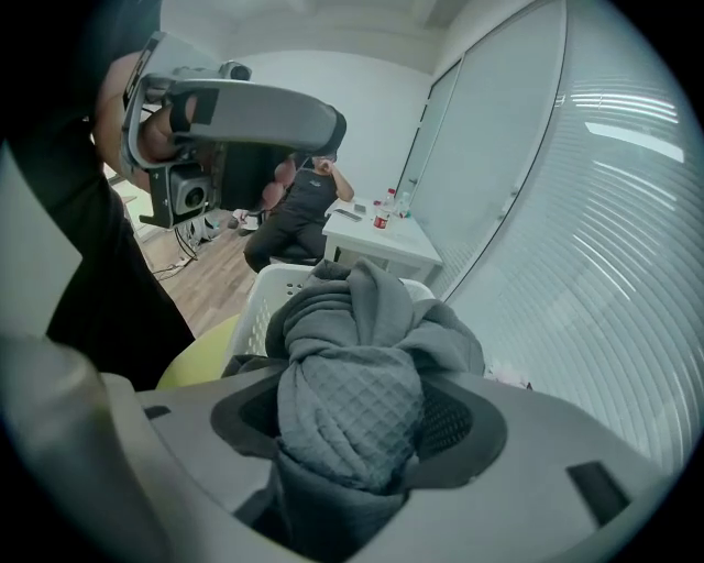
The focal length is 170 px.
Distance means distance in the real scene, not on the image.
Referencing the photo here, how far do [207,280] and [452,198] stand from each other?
192.1 centimetres

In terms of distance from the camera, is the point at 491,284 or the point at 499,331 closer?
the point at 499,331

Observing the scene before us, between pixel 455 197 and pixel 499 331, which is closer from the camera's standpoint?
pixel 499 331

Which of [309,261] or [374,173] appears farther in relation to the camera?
[374,173]

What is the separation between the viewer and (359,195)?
227.6 centimetres

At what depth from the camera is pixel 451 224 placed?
2.473ft

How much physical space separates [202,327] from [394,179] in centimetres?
263.5

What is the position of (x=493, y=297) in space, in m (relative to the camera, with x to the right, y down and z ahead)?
(0.464, 0.054, 0.456)

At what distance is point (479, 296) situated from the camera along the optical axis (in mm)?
523

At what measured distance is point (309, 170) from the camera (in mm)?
1203

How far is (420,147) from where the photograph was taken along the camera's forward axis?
4.588ft

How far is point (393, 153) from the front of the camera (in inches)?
72.72

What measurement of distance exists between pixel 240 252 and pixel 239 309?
2.548 feet

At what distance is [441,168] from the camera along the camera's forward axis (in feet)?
3.011

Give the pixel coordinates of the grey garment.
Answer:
(353, 397)

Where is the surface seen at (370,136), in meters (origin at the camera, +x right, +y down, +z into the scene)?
(0.214, -1.888, 1.763)

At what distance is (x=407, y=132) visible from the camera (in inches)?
64.79

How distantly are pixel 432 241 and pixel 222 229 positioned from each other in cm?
239.1
